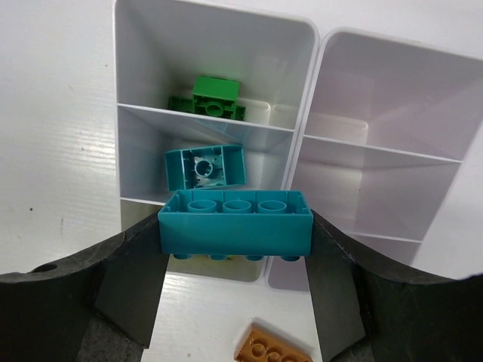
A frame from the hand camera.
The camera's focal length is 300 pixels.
- Would a stick that only spans the distance from the camera to the cyan brick at pixel x=236, y=222 be long enough to touch the green brick at pixel x=210, y=98 from the camera?
- No.
- With a depth crop keeping only points closer than some threshold, which of the cyan brick at pixel x=236, y=222 or the green brick at pixel x=210, y=98 could be kept while the other is removed?
- The cyan brick.
